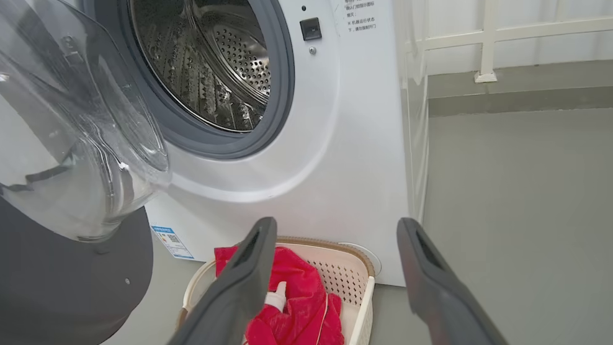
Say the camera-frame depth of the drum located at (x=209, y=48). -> Around 34.3 inches
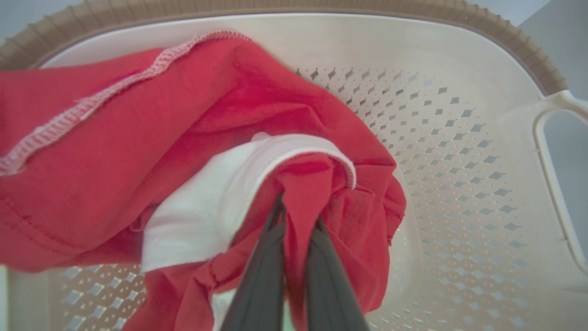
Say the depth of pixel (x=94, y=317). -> Around 5.9 inches
